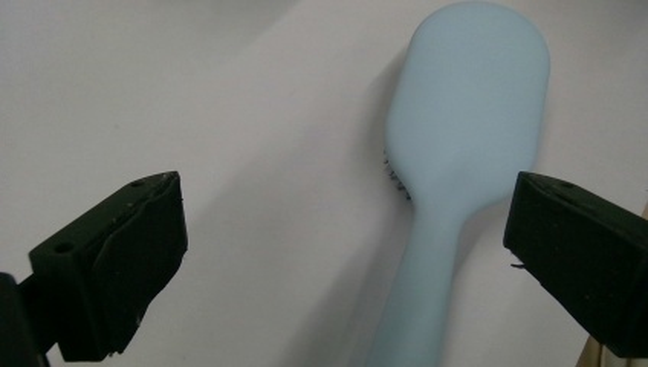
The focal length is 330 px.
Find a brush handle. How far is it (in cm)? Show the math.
Location: (408, 341)
Edges: (393, 284), (447, 301)
Span in the image = √((447 - 393)² + (301 - 284)²) = 57 px
True span ≈ 2.3 cm
Distance = focal length · true span / span in the image = 330 · 2.3 / 57 = 13.3 cm
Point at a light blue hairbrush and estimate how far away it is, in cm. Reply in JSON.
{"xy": [465, 118], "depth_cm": 15.7}
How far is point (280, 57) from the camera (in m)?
0.23
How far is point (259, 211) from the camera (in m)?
0.18
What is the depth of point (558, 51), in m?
0.22
